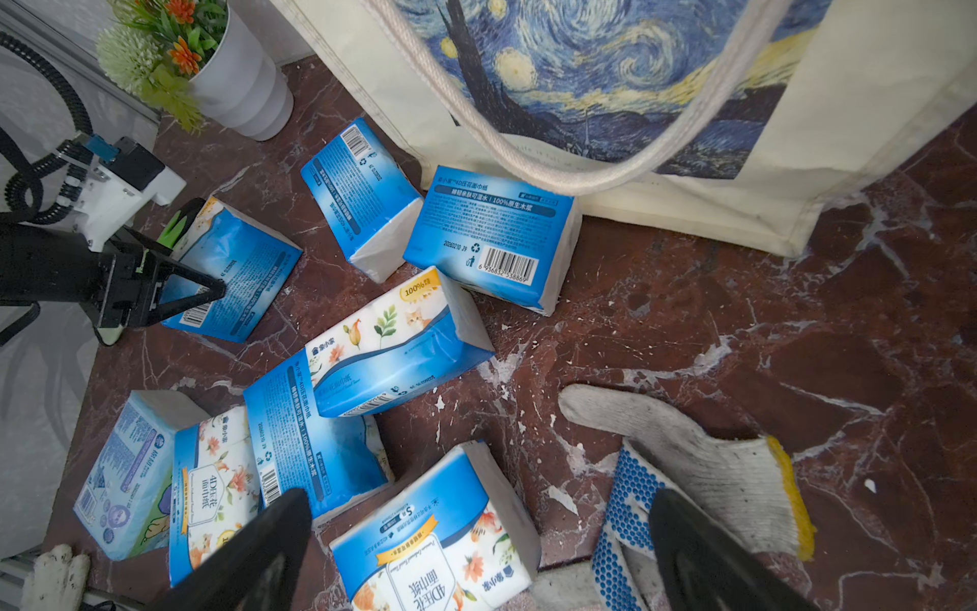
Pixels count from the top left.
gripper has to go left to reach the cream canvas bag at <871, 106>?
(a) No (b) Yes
a

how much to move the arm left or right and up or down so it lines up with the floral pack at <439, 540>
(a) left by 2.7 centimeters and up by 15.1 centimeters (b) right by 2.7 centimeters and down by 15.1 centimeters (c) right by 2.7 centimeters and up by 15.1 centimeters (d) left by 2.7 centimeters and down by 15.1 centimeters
d

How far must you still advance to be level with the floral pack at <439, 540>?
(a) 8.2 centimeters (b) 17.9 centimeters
a

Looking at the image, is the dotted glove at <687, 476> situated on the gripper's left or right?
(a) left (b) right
b

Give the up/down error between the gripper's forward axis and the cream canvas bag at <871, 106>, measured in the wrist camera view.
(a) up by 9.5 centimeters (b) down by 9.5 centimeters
a

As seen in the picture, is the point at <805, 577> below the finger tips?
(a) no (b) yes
b

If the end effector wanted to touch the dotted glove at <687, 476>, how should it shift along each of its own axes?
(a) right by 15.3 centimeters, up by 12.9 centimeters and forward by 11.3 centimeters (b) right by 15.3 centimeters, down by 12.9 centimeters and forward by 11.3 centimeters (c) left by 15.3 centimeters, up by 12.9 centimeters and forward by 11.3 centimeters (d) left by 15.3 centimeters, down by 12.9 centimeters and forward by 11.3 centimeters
b

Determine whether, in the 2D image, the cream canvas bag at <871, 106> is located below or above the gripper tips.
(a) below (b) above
b

